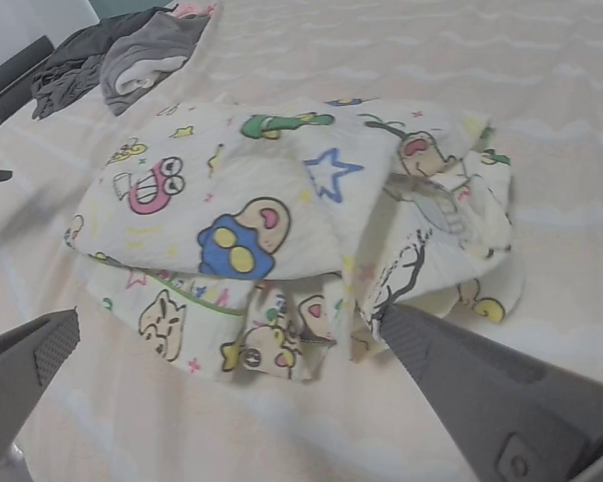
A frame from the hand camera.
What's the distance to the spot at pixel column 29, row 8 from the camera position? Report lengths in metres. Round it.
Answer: I'd say 1.31 metres.
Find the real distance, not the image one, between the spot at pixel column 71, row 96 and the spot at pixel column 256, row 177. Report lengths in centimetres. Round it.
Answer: I get 69 centimetres.
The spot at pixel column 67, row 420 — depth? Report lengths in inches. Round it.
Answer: 7 inches or so.
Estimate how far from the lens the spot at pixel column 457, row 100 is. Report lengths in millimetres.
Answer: 257 millimetres, roughly.
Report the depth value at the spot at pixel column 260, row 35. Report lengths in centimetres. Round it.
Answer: It's about 47 centimetres away.
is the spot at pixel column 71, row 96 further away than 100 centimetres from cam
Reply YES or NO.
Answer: NO.
